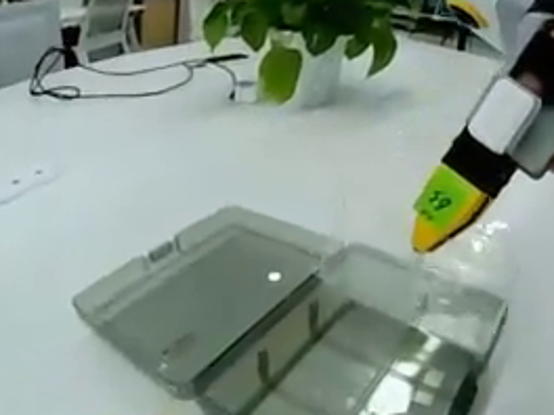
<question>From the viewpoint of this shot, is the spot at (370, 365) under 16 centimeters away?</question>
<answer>no</answer>
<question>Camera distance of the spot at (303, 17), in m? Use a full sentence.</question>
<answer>In camera coordinates, the spot at (303, 17) has a depth of 0.627 meters.</answer>
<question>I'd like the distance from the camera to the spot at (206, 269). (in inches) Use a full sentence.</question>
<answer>From the lens, the spot at (206, 269) is about 12.0 inches away.</answer>
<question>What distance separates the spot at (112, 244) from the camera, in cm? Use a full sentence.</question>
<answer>The spot at (112, 244) lies at roughly 37.0 centimeters from the camera.</answer>
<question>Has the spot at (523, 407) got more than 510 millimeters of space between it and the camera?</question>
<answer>no</answer>
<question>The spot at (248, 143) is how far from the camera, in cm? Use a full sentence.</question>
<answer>The camera sees the spot at (248, 143) at a depth of 57.3 centimeters.</answer>
